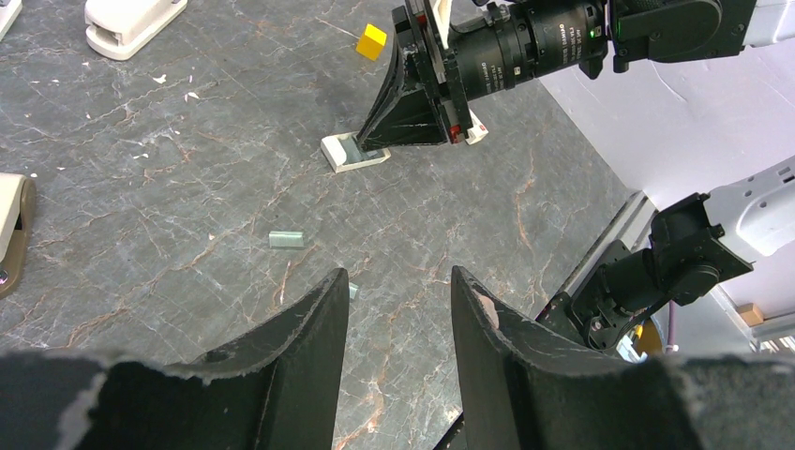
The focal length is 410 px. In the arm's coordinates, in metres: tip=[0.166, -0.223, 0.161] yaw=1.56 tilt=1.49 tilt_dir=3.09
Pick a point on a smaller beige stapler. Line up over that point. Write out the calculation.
Smaller beige stapler: at (18, 187)
Where the gripper would land: (281, 374)
Error right in the picture ≈ -0.157 m
Error up in the picture ≈ 0.064 m
Picture right, in the arm's axes = (cos(yaw), sin(yaw)) = (cos(1.56), sin(1.56)) = (0.011, 1.000)
Picture up, in the arm's axes = (-sin(yaw), cos(yaw)) = (-1.000, 0.011)
Move = error right * picture right + error up * picture up = -0.157 * (0.011, 1.000) + 0.064 * (-1.000, 0.011) = (-0.066, -0.156) m
Target = tip + move = (0.166, -0.223) + (-0.066, -0.156) = (0.100, -0.379) m
Length of the move = sqrt((-0.066)^2 + (-0.156)^2) = 0.169 m
Lined up before moving (within 0.02 m)? 0.169 >= 0.02, so no
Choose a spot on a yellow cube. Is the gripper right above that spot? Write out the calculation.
Yellow cube: at (373, 37)
Where the gripper would land: (281, 374)
Error right in the picture ≈ 0.036 m
Error up in the picture ≈ 0.365 m
Picture right, in the arm's axes = (cos(yaw), sin(yaw)) = (cos(1.56), sin(1.56)) = (0.011, 1.000)
Picture up, in the arm's axes = (-sin(yaw), cos(yaw)) = (-1.000, 0.011)
Move = error right * picture right + error up * picture up = 0.036 * (0.011, 1.000) + 0.365 * (-1.000, 0.011) = (-0.365, 0.040) m
Target = tip + move = (0.166, -0.223) + (-0.365, 0.040) = (-0.199, -0.183) m
Length of the move = sqrt((-0.365)^2 + 0.040^2) = 0.367 m
Lined up (within 0.02 m)? 0.367 >= 0.02, so no
